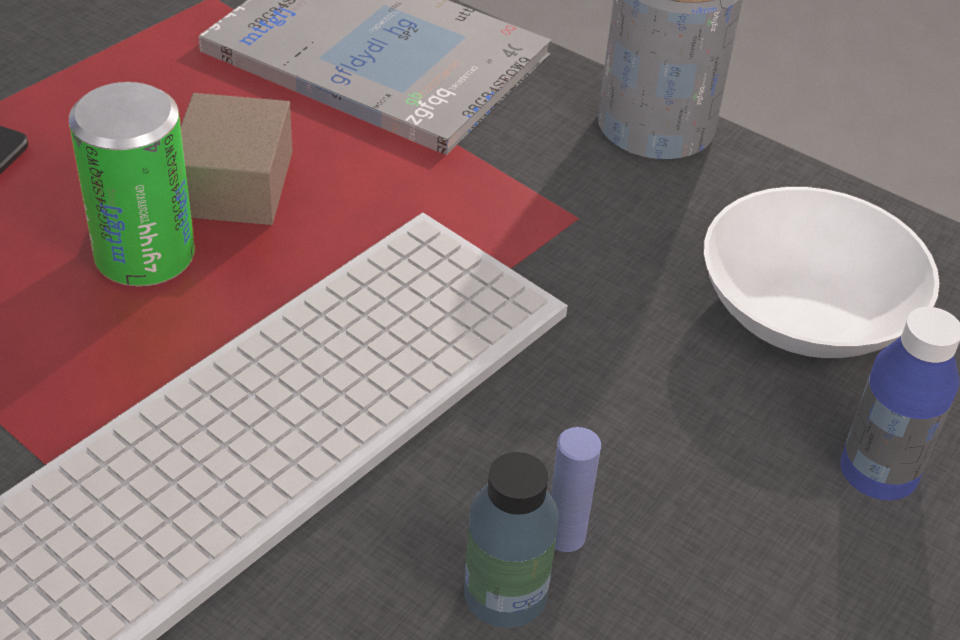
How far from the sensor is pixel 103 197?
0.90m

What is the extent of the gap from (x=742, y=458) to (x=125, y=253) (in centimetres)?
40.9

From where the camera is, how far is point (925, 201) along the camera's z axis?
2355 millimetres

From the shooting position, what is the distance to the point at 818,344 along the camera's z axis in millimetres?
891

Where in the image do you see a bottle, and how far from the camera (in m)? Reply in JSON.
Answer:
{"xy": [511, 543], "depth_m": 0.736}

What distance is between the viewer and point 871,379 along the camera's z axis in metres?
0.83

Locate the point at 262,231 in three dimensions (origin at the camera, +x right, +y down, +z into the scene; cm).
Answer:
(-15.0, -6.1, 100.3)

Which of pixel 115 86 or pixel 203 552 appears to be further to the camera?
pixel 115 86

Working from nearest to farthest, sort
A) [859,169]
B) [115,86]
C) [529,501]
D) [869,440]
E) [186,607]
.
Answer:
1. [529,501]
2. [186,607]
3. [869,440]
4. [115,86]
5. [859,169]

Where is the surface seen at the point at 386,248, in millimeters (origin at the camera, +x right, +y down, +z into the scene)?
(-62, -48, 972)

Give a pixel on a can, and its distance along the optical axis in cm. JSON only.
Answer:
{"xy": [133, 182], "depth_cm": 89.2}

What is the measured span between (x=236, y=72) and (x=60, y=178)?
17.4cm

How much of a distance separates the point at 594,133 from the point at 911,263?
263 millimetres

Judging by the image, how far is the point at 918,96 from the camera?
2560mm

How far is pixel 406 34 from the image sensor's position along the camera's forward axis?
115.5cm

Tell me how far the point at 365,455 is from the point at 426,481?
0.04m

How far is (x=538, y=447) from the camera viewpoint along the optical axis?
2.883 feet

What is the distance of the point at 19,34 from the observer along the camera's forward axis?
1.15m

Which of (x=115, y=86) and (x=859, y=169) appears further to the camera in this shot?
(x=859, y=169)
